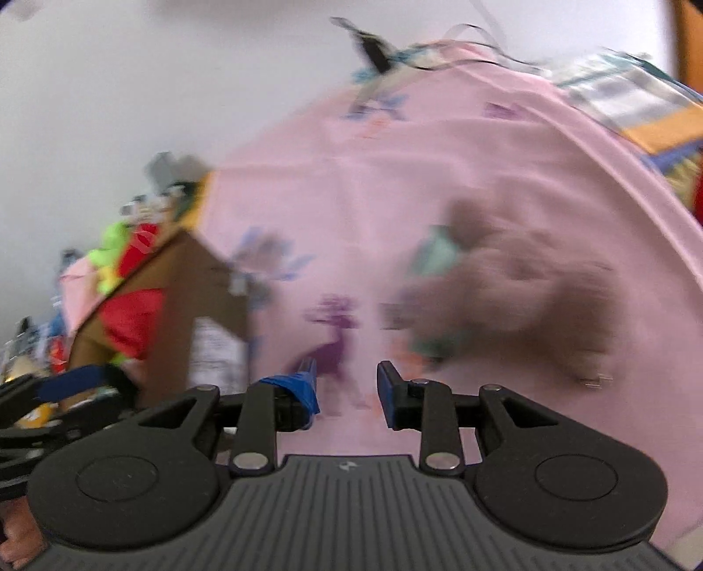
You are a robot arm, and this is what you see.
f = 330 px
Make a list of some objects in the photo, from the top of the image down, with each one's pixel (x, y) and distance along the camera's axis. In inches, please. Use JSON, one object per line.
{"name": "black cable", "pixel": [378, 50], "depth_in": 16.4}
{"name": "green plush toy", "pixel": [116, 238], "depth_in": 25.6}
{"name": "red plush toy", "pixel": [143, 240], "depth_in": 24.8}
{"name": "brown plush toy", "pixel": [507, 277], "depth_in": 6.3}
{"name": "red plush toy", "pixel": [129, 320], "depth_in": 11.8}
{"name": "cardboard box", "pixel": [201, 335], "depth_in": 10.2}

